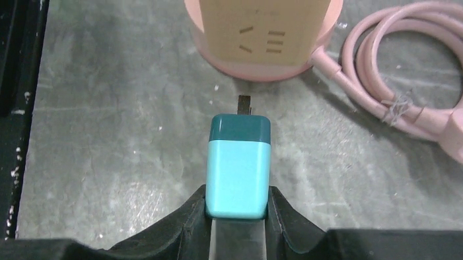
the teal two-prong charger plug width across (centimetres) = 2.6
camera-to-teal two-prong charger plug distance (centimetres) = 11.8
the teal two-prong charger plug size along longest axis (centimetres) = 4.4
